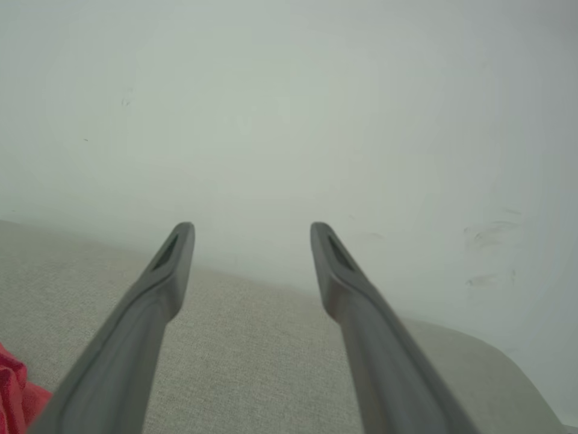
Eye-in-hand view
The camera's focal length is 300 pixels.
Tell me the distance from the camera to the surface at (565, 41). 46.3 centimetres
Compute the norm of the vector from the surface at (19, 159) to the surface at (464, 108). 98.2 centimetres
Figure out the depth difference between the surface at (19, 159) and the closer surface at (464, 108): 14.9 centimetres
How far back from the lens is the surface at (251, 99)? 54.6 centimetres
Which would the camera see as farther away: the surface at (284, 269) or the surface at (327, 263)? the surface at (284, 269)
